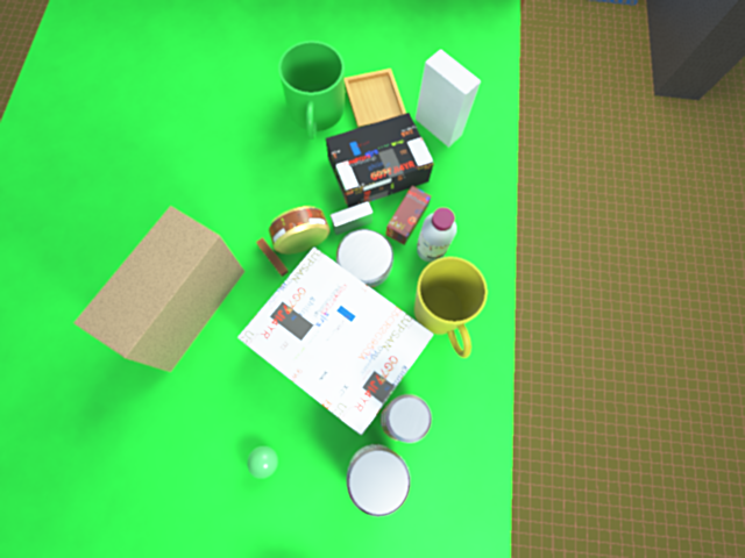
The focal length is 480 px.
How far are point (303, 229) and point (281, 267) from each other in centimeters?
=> 8.6
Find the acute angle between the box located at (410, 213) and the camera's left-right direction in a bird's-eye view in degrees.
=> 60
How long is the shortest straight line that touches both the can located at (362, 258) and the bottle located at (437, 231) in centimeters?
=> 4.1
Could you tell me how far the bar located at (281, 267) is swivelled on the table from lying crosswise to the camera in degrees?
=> 52
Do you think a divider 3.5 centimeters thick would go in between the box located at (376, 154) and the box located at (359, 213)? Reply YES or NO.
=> NO
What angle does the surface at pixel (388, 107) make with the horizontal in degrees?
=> 0
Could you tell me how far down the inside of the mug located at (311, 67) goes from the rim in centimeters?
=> 9.1
